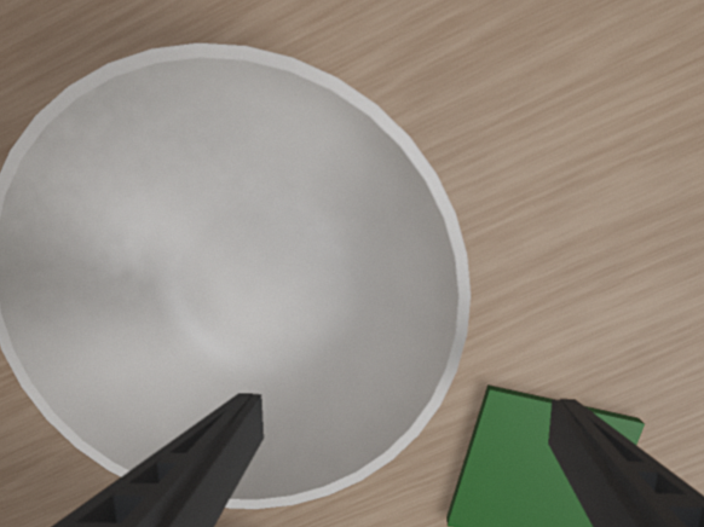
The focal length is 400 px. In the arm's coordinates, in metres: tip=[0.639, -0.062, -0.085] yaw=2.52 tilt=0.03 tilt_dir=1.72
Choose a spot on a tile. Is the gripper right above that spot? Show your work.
Tile: pixel (523, 475)
Where the gripper would land: (405, 393)
Gap right in the image: about 0.045 m
Gap up in the image: about -0.047 m
Image right, in the arm's axes = (cos(yaw), sin(yaw)) = (cos(2.52), sin(2.52)) = (-0.813, 0.582)
Image up, in the arm's axes = (-sin(yaw), cos(yaw)) = (-0.582, -0.813)
Move = gap right * image right + gap up * image up = 0.045 * (-0.813, 0.582) + (-0.047) * (-0.582, -0.813) = (-0.009, 0.064) m
Target = tip + move = (0.639, -0.062) + (-0.009, 0.064) = (0.630, 0.002) m
Length of the move = sqrt((-0.009)^2 + 0.064^2) = 0.065 m
Lined up (within 0.02 m)? 0.065 >= 0.02, so no
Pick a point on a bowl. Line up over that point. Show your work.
Bowl: pixel (228, 266)
Where the gripper would land: (405, 393)
Gap right in the image: about -0.060 m
Gap up in the image: about 0.033 m
Image right, in the arm's axes = (cos(yaw), sin(yaw)) = (cos(2.52), sin(2.52)) = (-0.813, 0.582)
Image up, in the arm's axes = (-sin(yaw), cos(yaw)) = (-0.582, -0.813)
Move = gap right * image right + gap up * image up = -0.060 * (-0.813, 0.582) + 0.033 * (-0.582, -0.813) = (0.030, -0.062) m
Target = tip + move = (0.639, -0.062) + (0.030, -0.062) = (0.669, -0.124) m
Length of the move = sqrt(0.030^2 + (-0.062)^2) = 0.069 m
Lined up before the move (within 0.02 m)? 0.069 >= 0.02, so no
